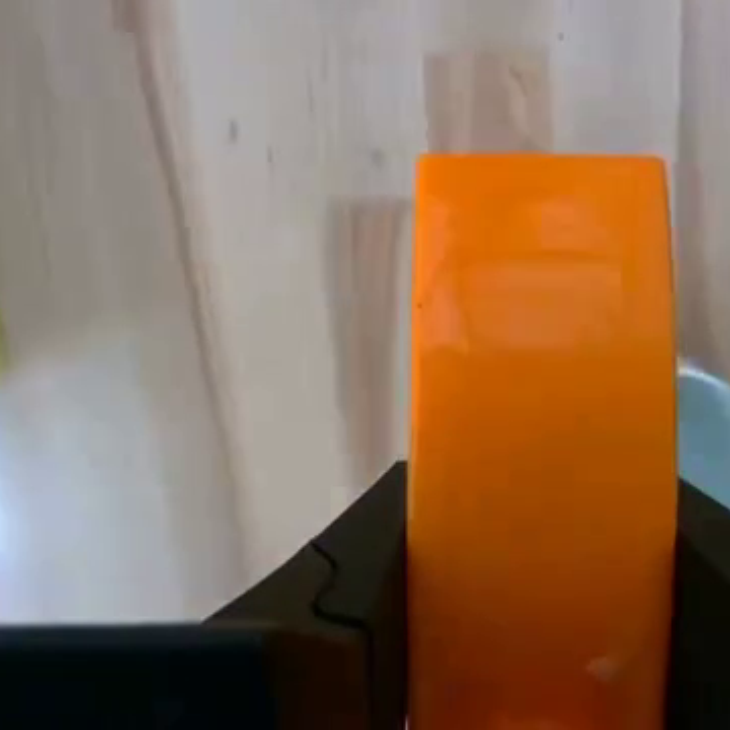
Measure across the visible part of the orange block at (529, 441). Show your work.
Physical size ≈ 2.8 cm
Edges: (412, 441), (674, 441)
Apparent size = 674 − 412 = 262 px
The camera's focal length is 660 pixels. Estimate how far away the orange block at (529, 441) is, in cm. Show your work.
Distance from the camera = focal length × physical size / apparent size = 660 × 2.8 / 262 = 7.1 cm
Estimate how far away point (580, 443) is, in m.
0.071
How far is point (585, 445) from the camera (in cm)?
7.1
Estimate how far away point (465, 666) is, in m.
0.073
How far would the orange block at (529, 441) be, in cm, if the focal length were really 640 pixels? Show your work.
Distance from the camera = focal length × physical size / apparent size = 640 × 2.8 / 262 = 6.8 cm
